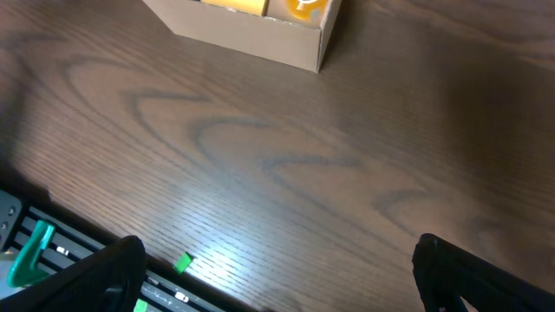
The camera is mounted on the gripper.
1. Point [403, 204] is how far from the green marker at pixel [181, 262] in centimeters? Reply in plain English.
Straight-line distance, the green marker at pixel [181, 262] to point [403, 204]: 26.3 centimeters.
2. Check: the green marker at pixel [181, 262] nearer than 10 centimeters to camera? Return a boolean.
False
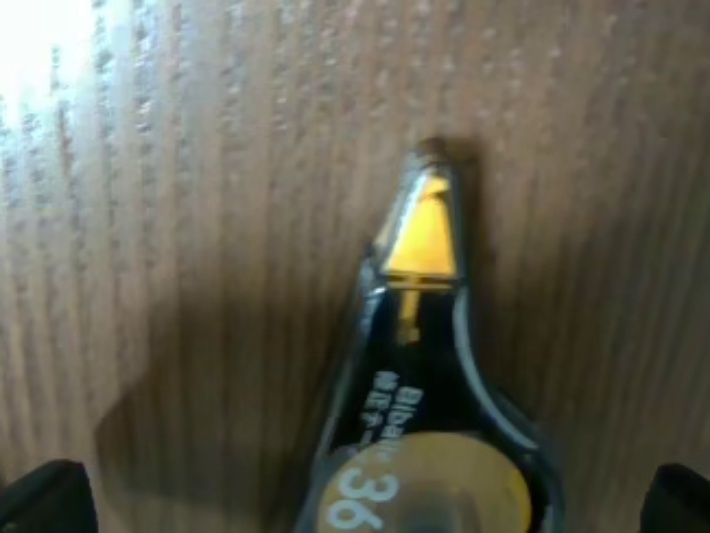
3. Point [424, 261] is how far from point [22, 361] in centimeters? Tell me briefly.
Straight-line distance, point [22, 361] to point [424, 261]: 5.6 centimeters.
4. Check: point [492, 492] nearer than 20 centimeters to camera? Return a boolean.
True
